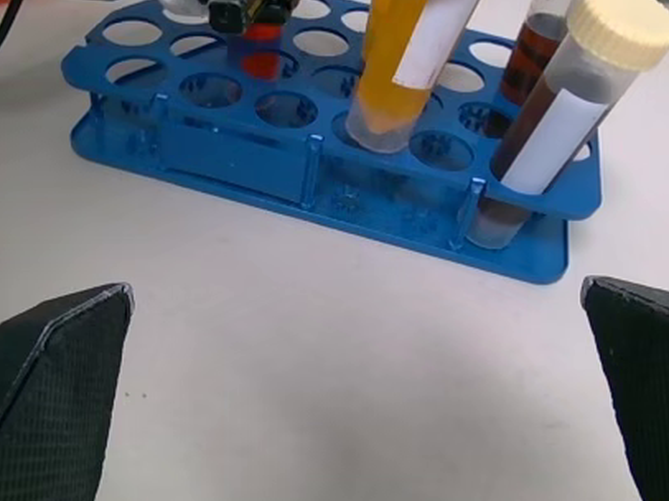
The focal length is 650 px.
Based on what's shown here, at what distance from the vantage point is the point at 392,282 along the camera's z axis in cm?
28.6

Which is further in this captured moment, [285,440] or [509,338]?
[509,338]

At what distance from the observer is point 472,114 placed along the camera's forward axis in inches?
12.28

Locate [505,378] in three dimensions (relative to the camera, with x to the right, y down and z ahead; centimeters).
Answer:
(6.7, 5.0, 26.0)

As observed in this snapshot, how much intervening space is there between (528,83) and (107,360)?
263 mm

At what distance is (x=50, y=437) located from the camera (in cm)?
6.9

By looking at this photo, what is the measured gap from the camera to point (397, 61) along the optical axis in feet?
0.794

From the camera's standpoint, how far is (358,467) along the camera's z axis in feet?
0.737

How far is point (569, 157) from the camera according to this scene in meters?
0.258

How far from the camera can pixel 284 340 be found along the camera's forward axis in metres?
0.256

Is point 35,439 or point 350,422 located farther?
point 350,422

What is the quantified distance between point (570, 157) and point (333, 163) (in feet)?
0.339

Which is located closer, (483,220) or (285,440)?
(285,440)

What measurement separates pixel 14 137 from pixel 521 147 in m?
0.235

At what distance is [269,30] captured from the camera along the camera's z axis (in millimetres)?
321

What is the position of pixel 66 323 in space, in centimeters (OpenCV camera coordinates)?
(-3.1, 0.9, 7.6)

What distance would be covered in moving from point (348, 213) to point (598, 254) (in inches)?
4.76

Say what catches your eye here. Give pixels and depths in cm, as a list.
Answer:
- yellow tube (394, 55): 24.1 cm
